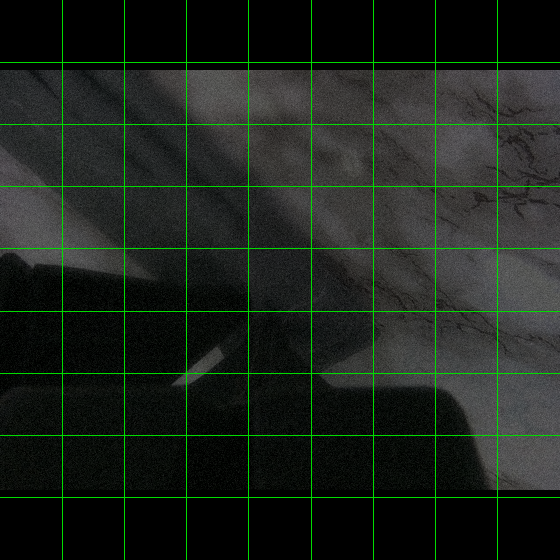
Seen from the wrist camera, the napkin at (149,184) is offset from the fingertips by 55 mm to the left.
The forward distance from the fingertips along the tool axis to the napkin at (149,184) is 55 mm.
